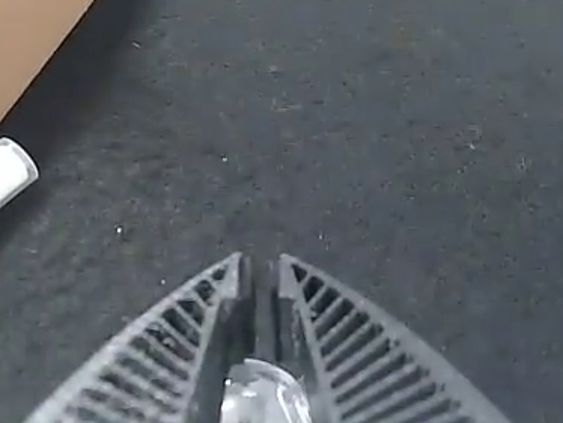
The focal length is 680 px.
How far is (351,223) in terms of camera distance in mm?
231

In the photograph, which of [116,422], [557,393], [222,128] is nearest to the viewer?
[116,422]

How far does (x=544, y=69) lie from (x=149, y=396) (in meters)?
0.23

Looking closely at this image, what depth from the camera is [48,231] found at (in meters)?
0.23

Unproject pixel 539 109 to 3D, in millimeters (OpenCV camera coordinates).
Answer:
(103, -41, 263)

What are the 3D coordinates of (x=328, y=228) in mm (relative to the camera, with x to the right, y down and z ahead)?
(16, 6, 230)

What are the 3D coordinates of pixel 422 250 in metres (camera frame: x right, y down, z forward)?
(0.047, 0.013, 0.225)

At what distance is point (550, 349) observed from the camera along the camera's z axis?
0.20 metres

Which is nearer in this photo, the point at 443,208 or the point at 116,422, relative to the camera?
the point at 116,422

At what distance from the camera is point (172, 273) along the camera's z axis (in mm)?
219

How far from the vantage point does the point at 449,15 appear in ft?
0.97

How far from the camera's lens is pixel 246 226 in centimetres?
22.9

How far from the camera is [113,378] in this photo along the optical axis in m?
0.10

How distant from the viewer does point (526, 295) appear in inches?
8.49

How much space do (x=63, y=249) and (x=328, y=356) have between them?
0.14 m

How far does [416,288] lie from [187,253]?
0.07 m

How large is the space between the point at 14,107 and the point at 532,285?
195 mm

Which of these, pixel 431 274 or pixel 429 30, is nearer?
pixel 431 274

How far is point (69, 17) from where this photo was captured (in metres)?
0.28

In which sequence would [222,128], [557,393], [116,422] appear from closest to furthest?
[116,422] < [557,393] < [222,128]

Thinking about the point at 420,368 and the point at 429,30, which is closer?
the point at 420,368

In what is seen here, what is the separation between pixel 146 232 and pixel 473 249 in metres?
0.11

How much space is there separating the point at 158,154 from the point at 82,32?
7.3 cm
